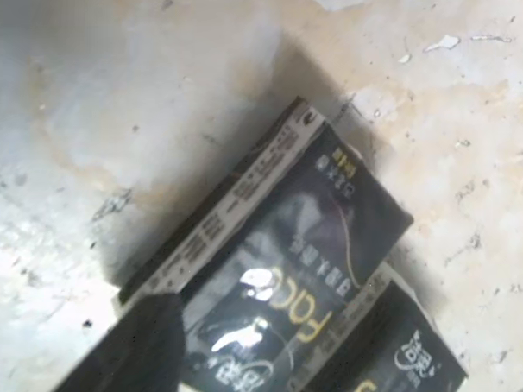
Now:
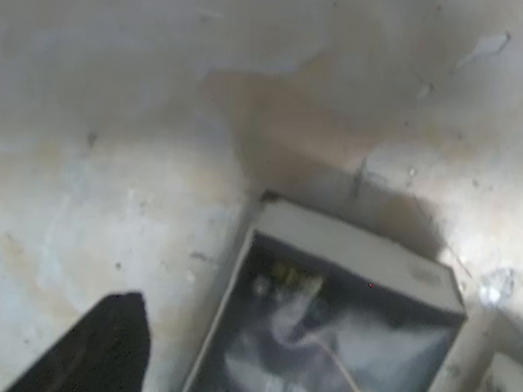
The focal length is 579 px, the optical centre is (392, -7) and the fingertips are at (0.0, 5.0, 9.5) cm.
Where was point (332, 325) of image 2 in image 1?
[352, 206]
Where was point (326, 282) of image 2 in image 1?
[356, 173]
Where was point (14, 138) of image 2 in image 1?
out of view
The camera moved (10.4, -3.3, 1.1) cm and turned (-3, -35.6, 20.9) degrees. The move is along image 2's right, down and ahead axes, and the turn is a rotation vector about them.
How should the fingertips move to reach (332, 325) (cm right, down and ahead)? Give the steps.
Match in image 1: (352, 206)
Lens distortion: small
Without the rotation = (352, 206) rotated by (3, 35.6, -20.9) degrees = (835, 139)
Shift in x = 835 − 332 = 503 px
Pixels from centre = 835 − 392 = 443 px
Depth = (focal length × move right − pixels from centre × move ahead) ÷ shift = (579 × 10.4 − 443 × 1.1) ÷ 503 = (6021.6 − 487.3) ÷ 503 = 5534.3 ÷ 503 = 11.0 cm
Right of the camera ≈ -1.1 cm
Down from the camera ≈ 5.9 cm
Offset = (right, down, depth) − fingertips = (-1.1, 5.9, 11.0) − (0.0, 5.0, 9.5) = (-1.1, 0.9, 1.5) cm
Would closing now pinch that exact spot? maybe
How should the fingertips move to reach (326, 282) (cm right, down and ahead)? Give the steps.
Match in image 1: (356, 173)
Lens distortion: small
Without the rotation = (356, 173) rotated by (3, 35.6, -20.9) degrees = (825, 100)
Shift in x = 825 − 326 = 499 px
Pixels from centre = 825 − 392 = 433 px
Depth = (focal length × move right − pixels from centre × move ahead) ÷ shift = (579 × 10.4 − 433 × 1.1) ÷ 499 = (6021.6 − 476.3) ÷ 499 = 5545.3 ÷ 499 = 11.1 cm
Right of the camera ≈ -1.2 cm
Down from the camera ≈ 5.2 cm
Offset = (right, down, depth) − fingertips = (-1.2, 5.2, 11.1) − (0.0, 5.0, 9.5) = (-1.2, 0.2, 1.6) cm
Would closing now pinch that exact spot? maybe
